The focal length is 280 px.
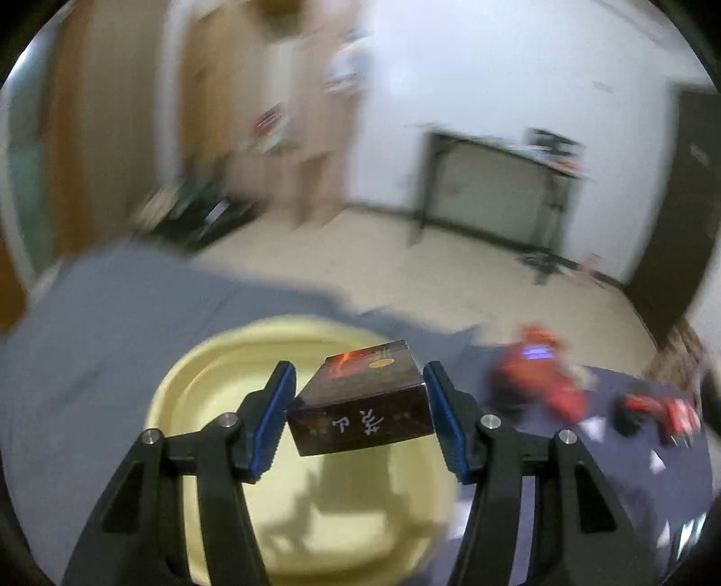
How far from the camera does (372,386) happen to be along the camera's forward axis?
0.320 ft

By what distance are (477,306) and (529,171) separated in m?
1.260

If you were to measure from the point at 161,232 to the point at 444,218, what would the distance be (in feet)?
6.836

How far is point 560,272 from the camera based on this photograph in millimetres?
1934

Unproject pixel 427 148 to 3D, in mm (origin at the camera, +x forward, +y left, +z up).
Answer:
(1816, -493, 1155)

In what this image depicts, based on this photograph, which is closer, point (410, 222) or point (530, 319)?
point (530, 319)

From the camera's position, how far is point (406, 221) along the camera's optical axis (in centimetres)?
223.9

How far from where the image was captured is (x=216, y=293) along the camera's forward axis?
0.325 metres

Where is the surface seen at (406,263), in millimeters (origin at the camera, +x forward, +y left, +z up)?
(1674, -272, 242)

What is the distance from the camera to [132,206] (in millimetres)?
1345

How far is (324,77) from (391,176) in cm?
97.0

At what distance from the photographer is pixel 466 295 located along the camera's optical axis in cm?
148.9

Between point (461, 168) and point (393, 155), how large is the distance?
1.743 ft

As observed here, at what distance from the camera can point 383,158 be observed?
1.940 m

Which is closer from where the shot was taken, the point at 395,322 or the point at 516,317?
the point at 395,322

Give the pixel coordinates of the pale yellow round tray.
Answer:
[198,388]

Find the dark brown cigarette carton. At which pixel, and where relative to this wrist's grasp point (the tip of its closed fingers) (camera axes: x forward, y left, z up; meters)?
[361, 406], offset (-0.042, 0.000, 0.000)

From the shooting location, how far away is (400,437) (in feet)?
0.294

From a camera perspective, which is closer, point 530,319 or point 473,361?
point 473,361
